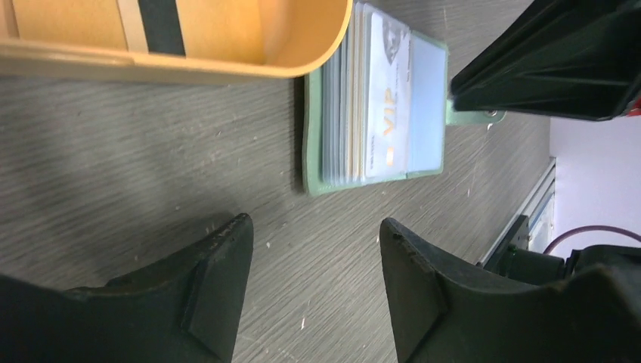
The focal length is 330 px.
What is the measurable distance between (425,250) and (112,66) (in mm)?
98

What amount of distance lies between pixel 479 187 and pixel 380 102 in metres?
0.23

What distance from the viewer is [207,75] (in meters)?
0.10

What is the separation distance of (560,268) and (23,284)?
47.7 cm

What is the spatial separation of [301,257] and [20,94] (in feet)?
0.44

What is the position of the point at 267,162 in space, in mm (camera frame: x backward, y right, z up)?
(-159, -26, 10)

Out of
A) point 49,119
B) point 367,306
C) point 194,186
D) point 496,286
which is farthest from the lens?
point 367,306

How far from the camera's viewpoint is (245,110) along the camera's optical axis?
14.8cm

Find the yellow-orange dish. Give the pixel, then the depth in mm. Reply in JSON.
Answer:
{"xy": [174, 64], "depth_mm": 83}

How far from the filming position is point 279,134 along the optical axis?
16.2 centimetres

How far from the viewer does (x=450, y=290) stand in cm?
6.9

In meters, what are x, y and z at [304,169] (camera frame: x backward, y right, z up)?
(-0.173, -0.008, 0.008)

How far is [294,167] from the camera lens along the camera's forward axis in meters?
0.17

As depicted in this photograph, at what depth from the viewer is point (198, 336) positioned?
83 mm

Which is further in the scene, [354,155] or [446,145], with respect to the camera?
[446,145]

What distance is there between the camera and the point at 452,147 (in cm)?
30.1

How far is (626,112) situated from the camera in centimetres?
16.5

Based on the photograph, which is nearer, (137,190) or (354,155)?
(137,190)
